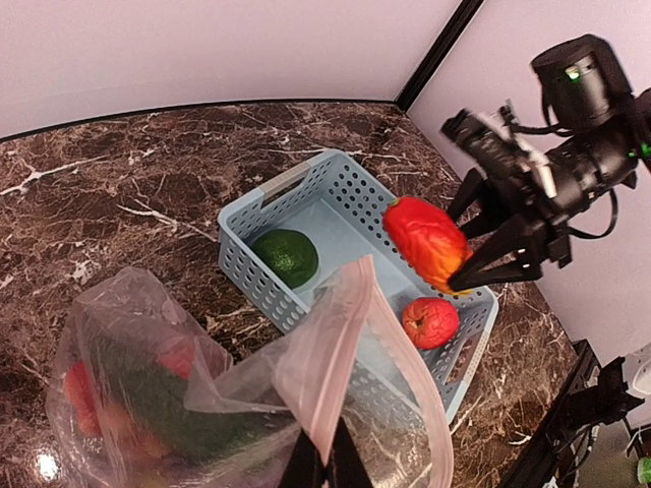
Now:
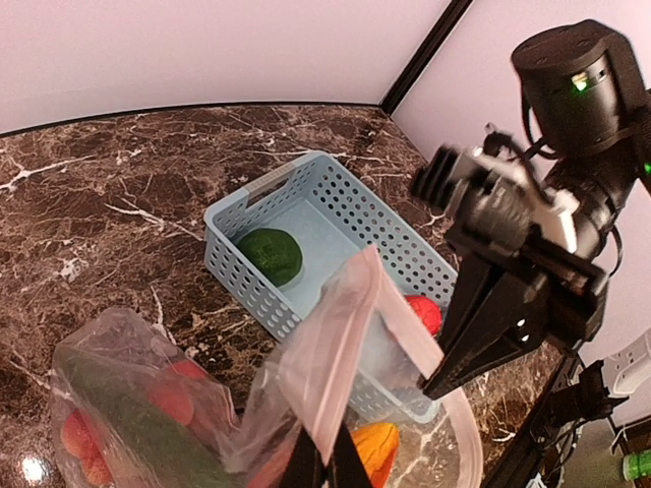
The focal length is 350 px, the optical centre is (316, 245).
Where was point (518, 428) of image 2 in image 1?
[534, 431]
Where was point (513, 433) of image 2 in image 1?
[529, 436]
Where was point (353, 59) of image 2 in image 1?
[367, 55]
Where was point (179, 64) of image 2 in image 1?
[191, 62]
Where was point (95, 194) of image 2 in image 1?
[107, 195]
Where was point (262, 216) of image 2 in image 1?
[278, 216]
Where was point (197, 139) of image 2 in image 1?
[211, 138]
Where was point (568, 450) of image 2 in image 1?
[583, 453]
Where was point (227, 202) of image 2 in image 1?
[242, 203]
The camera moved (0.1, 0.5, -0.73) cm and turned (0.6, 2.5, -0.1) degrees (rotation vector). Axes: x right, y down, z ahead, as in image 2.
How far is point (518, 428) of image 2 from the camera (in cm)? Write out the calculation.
In image 1: (534, 431)
Lens distortion: too large to triangulate
Depth by eye ≈ 42.8 cm
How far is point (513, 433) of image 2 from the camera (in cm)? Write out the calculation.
In image 1: (529, 436)
Lens distortion: too large to triangulate
Depth by eye ≈ 41.9 cm
